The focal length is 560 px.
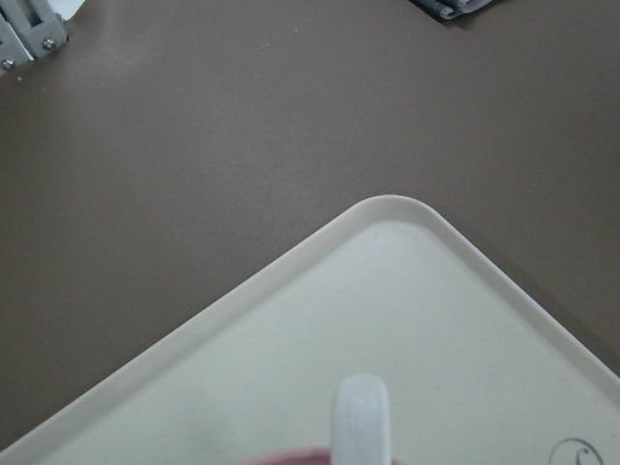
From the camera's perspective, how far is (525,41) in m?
0.40

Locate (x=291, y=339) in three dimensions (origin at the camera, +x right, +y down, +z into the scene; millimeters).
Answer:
(-10, 57, 298)

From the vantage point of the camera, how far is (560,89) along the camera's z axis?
37.4cm

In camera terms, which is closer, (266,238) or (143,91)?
(266,238)

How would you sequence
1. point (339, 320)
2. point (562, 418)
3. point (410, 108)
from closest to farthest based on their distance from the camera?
1. point (562, 418)
2. point (339, 320)
3. point (410, 108)

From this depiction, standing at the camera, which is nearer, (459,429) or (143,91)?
(459,429)

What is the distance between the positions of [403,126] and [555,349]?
16.8cm

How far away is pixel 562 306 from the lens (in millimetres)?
297

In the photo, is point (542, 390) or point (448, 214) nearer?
point (542, 390)

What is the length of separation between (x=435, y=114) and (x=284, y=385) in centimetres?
20.4

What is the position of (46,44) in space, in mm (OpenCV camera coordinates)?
(-199, -143, 421)

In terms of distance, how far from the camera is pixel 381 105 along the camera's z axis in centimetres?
37.9

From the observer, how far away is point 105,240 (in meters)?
0.34

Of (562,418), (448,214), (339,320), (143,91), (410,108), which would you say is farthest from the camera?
(143,91)

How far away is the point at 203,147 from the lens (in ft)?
1.22

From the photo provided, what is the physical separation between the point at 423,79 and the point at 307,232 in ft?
0.48

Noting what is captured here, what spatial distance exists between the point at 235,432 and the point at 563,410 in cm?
15.9

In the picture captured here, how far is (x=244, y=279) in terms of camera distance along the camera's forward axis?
1.049 feet

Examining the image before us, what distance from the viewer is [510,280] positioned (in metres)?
0.30

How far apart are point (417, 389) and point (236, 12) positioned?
0.32 metres

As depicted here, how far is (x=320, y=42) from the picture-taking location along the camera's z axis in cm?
41.6

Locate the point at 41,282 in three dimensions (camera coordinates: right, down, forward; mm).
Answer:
(-157, 29, 329)

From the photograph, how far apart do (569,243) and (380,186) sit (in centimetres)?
11.3
